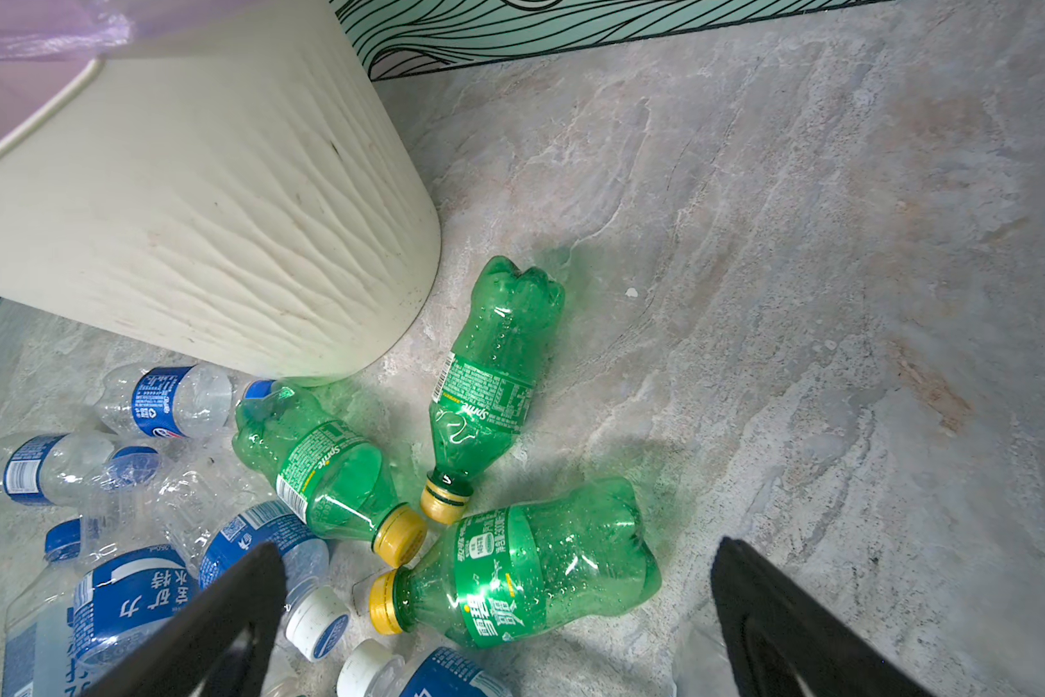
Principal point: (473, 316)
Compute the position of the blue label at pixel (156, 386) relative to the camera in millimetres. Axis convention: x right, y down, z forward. [-274, 52, 348]
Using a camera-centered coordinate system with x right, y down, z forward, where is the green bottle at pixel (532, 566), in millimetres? [18, 115, 215]
